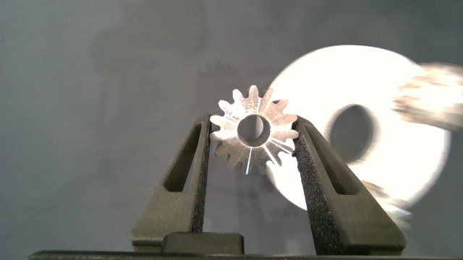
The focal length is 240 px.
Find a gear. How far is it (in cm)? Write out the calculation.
Location: (251, 154)
Edges: (254, 85), (254, 165)
Span in the image = 165 − 85 = 80 px
Real span ≈ 3.7 cm
Depth = focal length × real span ÷ span in the image = 240 × 3.7 ÷ 80 = 11.1 cm
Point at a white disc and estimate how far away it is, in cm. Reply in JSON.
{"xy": [346, 76], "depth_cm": 17.9}
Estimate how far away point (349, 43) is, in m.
0.185
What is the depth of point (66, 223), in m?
0.194
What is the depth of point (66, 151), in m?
0.190
